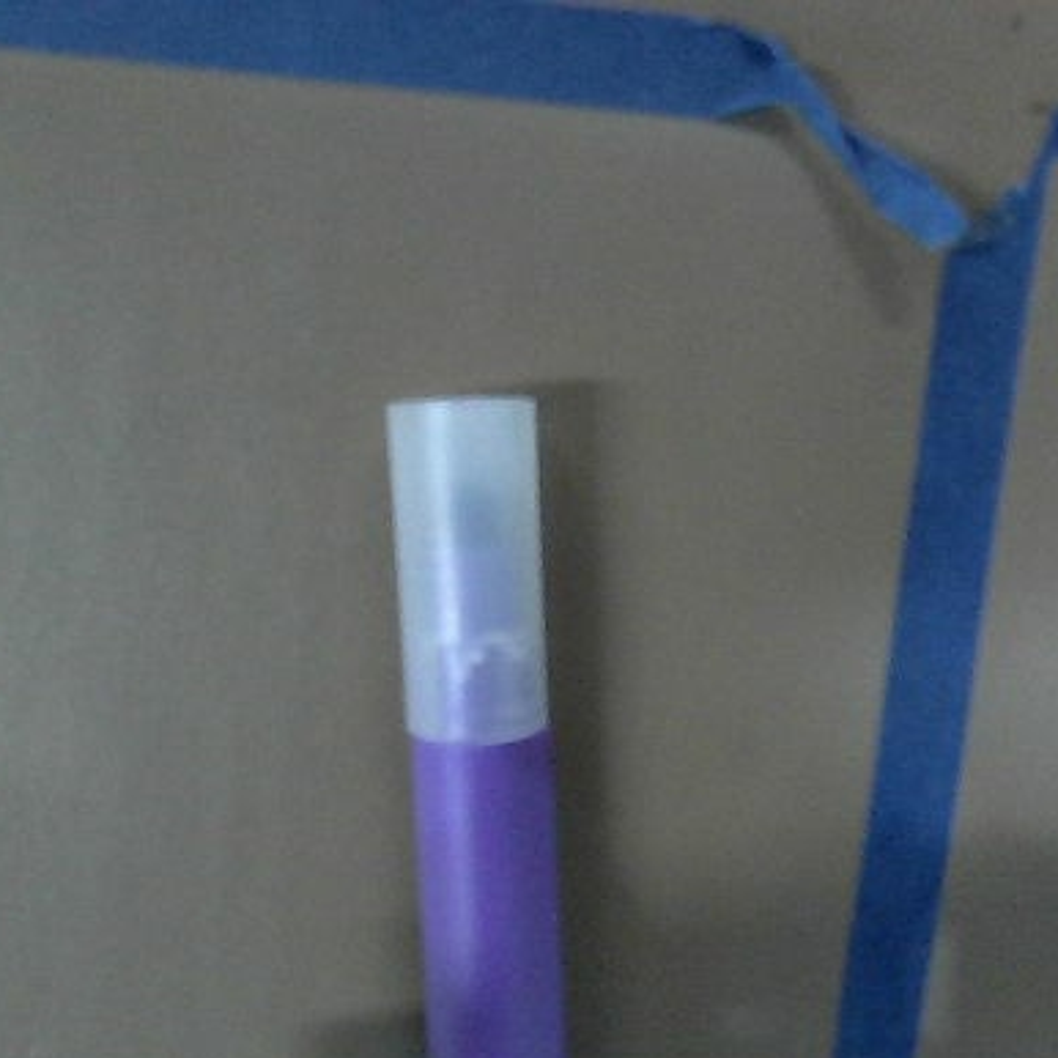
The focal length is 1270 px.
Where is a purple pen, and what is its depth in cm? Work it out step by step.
Pixel: (464, 464)
Edge pixels: (420, 860), (554, 853)
Size in pixels = √((554 − 420)² + (860 − 853)²) = 134 px
True size ≈ 1.5 cm
Distance = focal length × true size ÷ size in pixels = 1270 × 1.5 ÷ 134 = 14.2 cm
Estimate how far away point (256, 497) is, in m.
0.140
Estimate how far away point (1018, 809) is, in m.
0.147
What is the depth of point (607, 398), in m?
0.139
